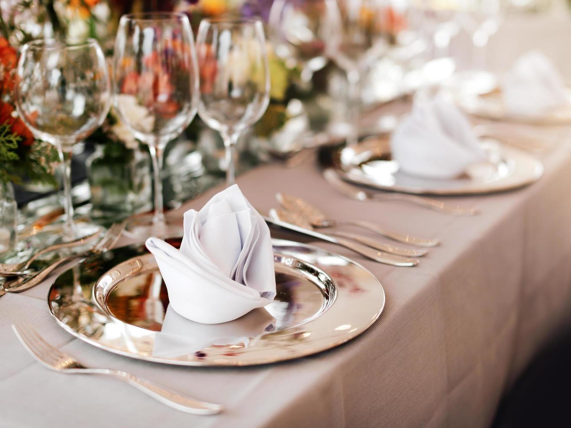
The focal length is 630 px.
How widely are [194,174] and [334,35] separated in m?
0.45

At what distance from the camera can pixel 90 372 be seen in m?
0.56

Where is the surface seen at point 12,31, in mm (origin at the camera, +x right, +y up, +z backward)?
(-432, 290, -997)

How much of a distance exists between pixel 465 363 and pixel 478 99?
42.5 inches

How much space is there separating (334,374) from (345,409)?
0.05 m

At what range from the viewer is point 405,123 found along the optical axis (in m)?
1.19

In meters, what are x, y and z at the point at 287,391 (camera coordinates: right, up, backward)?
(0.00, -0.15, -0.53)

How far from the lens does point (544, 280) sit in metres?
1.21

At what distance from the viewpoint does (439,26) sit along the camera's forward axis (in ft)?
5.94

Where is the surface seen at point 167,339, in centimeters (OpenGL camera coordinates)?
(-11, -12, -59)

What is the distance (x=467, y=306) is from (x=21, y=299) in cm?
57

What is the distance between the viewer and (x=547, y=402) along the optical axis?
1377 millimetres

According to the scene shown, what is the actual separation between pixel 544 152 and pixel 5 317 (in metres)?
1.09

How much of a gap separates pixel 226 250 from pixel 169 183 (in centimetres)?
53

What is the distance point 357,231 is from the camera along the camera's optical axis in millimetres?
929

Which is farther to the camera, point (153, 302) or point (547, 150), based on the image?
point (547, 150)

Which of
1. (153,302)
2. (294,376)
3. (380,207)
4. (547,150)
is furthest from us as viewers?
(547,150)

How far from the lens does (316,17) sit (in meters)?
1.51

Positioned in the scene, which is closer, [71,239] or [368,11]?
[71,239]

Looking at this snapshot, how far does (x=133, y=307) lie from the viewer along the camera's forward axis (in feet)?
2.17

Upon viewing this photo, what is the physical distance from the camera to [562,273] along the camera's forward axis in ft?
4.39

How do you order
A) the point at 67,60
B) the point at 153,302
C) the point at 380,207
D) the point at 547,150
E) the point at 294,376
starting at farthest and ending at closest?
the point at 547,150, the point at 380,207, the point at 67,60, the point at 153,302, the point at 294,376

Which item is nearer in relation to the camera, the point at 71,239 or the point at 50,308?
the point at 50,308
